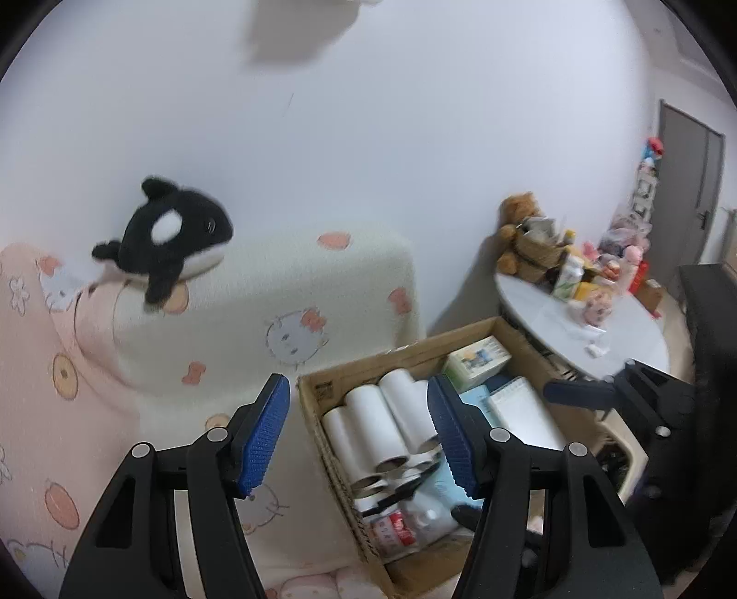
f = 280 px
**Question:** What's the z-distance of point (509, 284) from the camera? No need to be exact.
**Answer:** It's roughly 703 mm from the lens.

**Question:** How far do you reckon point (359, 457) is from point (577, 227)? No need to be exact.
**Answer:** Roughly 1450 mm.

**Question:** Quick check: how far is point (189, 518) from point (509, 284)? No need to be exact.
**Answer:** Straight line: 881 mm.

**Question:** Find the distance between point (387, 174) and point (370, 374). No need to be exact.
**Answer:** Approximately 392 mm.

**Question:** Quick one: depth of point (455, 538)? No need to be exact.
**Answer:** I'd estimate 218 mm.

**Question:** What's the distance from my viewpoint to point (577, 227)? No need to be exact.
**Answer:** 1073 mm or so.

